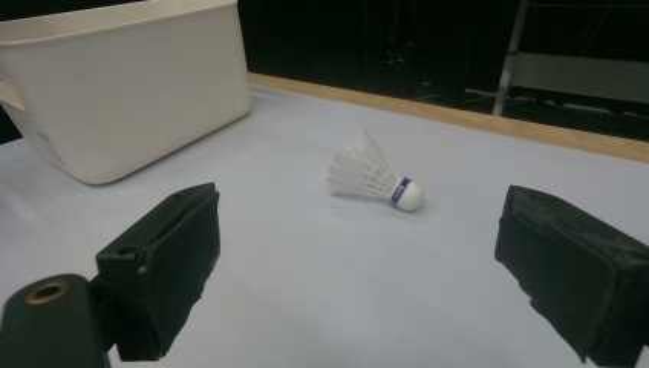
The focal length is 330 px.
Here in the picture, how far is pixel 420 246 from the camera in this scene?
0.849 ft

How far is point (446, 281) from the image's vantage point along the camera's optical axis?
0.754ft

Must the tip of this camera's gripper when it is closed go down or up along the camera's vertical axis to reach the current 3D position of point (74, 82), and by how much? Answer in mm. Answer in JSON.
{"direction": "up", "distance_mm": 96}

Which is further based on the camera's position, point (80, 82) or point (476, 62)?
point (476, 62)

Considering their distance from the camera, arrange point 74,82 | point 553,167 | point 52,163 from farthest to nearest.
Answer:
point 52,163 → point 553,167 → point 74,82

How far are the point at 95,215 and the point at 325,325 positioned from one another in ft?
0.817

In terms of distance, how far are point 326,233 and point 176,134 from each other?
0.232m

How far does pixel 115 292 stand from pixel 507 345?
20.7 cm

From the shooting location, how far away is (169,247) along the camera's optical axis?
2.68 inches

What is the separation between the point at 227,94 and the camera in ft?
1.416

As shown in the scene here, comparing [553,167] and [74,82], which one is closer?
[74,82]

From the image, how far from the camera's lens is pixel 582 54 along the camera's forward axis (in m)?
1.452

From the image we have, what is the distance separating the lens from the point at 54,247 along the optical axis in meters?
0.281

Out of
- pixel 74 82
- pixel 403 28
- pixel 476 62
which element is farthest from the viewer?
pixel 403 28

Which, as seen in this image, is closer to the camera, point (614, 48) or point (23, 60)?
point (23, 60)

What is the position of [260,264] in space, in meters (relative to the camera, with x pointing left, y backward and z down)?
(0.048, -0.253, 0.062)

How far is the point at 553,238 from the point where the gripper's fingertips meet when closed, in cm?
5.9

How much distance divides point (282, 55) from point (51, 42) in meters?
1.475

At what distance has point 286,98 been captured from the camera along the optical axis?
532 millimetres

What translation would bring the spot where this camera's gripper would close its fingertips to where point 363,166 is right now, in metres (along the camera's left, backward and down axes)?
(-0.025, -0.176, -0.021)

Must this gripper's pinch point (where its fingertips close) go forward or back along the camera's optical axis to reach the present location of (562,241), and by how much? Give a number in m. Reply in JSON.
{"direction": "back", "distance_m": 0.047}

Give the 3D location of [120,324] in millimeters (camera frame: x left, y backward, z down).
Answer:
(39, -64, 27)

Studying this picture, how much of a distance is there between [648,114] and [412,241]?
2.138 metres

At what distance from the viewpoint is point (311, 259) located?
0.833 feet

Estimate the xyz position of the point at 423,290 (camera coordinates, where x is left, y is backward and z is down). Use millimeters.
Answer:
(-67, -225, 72)

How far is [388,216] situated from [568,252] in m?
0.225

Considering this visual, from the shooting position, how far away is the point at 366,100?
55.4 cm
